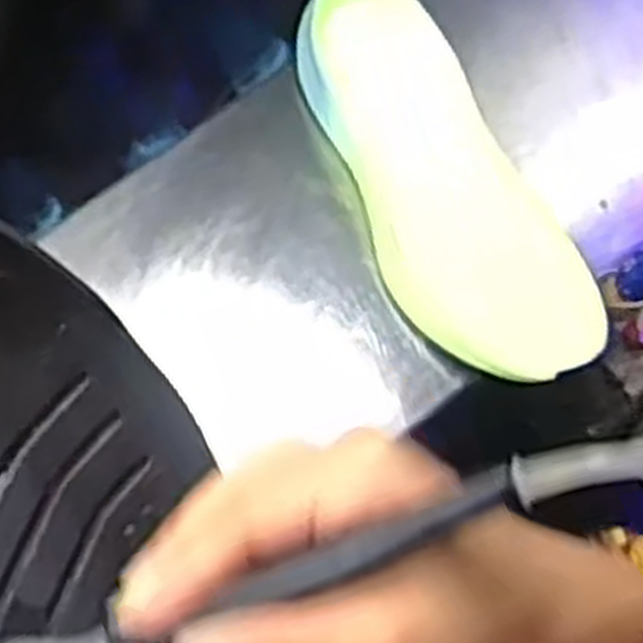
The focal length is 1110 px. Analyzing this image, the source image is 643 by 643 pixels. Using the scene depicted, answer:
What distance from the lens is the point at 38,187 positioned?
745 mm

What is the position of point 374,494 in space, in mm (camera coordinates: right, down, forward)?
(14, 45, 285)

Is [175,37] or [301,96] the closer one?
[301,96]

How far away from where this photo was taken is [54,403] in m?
0.33

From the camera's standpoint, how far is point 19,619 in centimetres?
32.5

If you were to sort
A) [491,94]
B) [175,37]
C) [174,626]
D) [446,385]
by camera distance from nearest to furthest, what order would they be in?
[174,626]
[446,385]
[491,94]
[175,37]

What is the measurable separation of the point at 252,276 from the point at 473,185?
0.14 m

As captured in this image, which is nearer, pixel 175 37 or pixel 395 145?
pixel 395 145

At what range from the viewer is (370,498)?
11.17 inches

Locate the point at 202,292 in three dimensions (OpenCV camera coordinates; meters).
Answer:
(-0.074, -0.018, 0.696)

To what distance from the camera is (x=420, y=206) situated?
69.2cm

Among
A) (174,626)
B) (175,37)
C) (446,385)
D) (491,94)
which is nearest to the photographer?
(174,626)

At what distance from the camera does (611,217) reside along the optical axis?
2.344ft

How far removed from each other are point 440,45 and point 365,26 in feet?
0.15

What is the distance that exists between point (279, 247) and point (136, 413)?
14.88 inches

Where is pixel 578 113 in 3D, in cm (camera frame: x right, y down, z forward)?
(16.7, -13.4, 75.3)

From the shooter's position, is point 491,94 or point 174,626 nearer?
point 174,626

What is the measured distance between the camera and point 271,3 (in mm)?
890

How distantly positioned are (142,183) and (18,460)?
407 millimetres

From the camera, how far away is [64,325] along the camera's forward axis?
328 millimetres

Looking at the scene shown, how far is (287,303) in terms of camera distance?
0.69m

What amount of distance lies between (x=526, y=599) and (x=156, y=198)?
1.561ft

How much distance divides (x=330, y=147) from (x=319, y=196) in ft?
0.11
